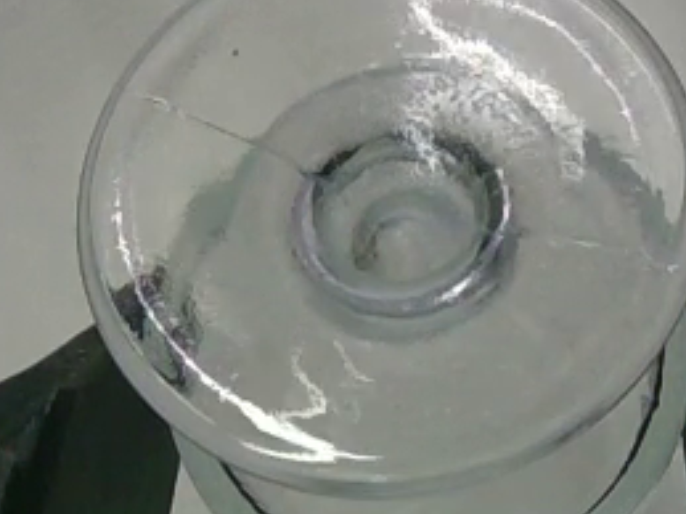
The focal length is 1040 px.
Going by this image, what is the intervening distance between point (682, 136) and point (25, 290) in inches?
11.43

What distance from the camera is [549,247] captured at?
97 millimetres

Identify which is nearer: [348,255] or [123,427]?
[348,255]

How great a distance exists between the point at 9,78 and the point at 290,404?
0.305 m

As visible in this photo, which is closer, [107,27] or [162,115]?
[162,115]

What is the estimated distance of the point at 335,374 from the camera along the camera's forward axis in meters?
0.096

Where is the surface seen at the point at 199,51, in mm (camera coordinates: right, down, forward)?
(-14, -20, 104)

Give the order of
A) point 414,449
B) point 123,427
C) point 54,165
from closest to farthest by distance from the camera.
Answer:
point 414,449, point 123,427, point 54,165

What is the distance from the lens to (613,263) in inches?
3.77

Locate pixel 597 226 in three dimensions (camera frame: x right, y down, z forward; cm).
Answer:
(2.4, -0.3, 9.7)

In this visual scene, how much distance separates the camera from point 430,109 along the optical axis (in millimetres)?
101

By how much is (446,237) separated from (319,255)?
12 mm

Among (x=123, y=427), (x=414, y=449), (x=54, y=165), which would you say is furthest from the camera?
(x=54, y=165)

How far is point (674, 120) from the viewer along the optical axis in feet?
0.321

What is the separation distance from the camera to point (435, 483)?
91 mm

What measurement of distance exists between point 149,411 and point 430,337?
4.6 centimetres

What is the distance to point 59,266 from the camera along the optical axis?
35.2cm

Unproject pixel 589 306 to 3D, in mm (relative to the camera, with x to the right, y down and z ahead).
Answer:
(23, 5, 95)

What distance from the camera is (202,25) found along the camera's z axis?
10.5cm

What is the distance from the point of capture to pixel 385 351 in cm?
9.6

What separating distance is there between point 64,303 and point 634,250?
0.278 metres

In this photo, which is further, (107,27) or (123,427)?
(107,27)

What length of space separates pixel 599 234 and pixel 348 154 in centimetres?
2.5
